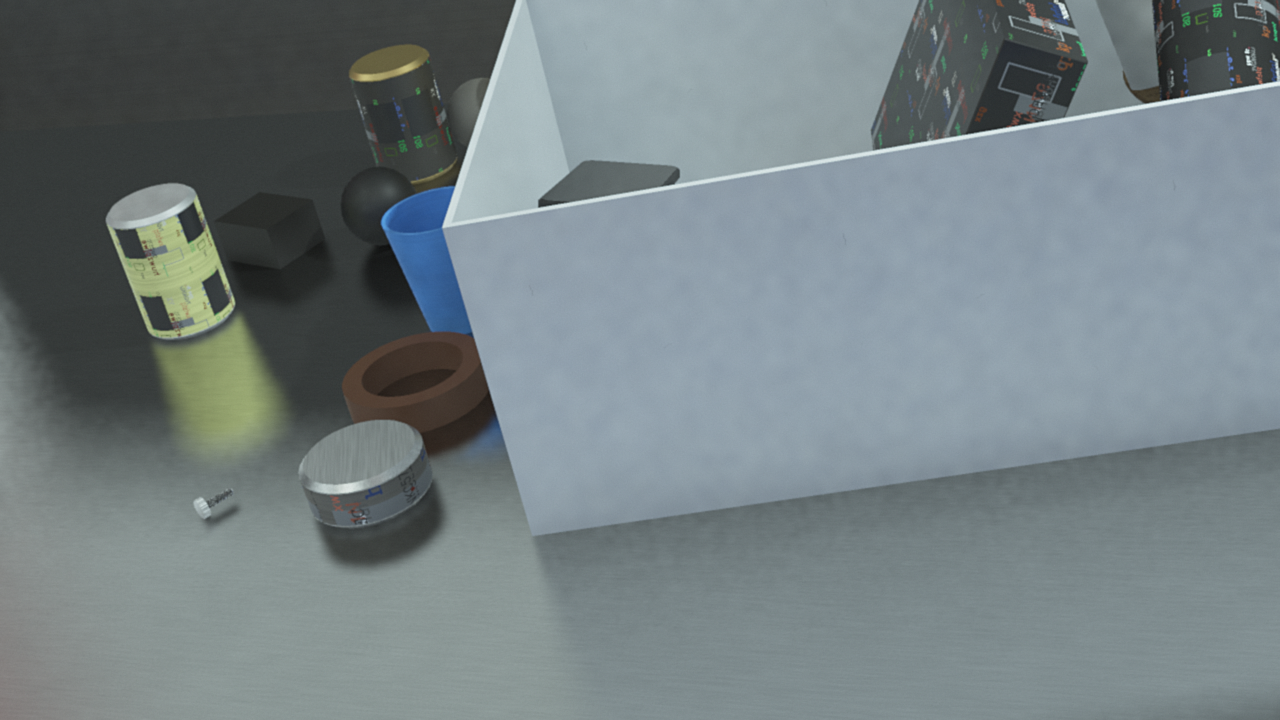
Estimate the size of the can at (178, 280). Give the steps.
True size ≈ 12.5 cm
Edges: (144, 189), (198, 334)
Size in the image = √((198 − 144)² + (334 − 189)²) = 155 px
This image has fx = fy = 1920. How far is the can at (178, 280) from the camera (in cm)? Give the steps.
Distance = focal length × true size / size in the image = 1920 × 12.5 / 155 = 154.8 cm
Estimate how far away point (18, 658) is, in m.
1.216
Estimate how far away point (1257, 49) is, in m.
1.141
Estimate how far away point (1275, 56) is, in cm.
114.6
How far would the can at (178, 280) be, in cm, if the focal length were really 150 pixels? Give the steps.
Distance = focal length × true size / size in the image = 150 × 12.5 / 155 = 12.1 cm
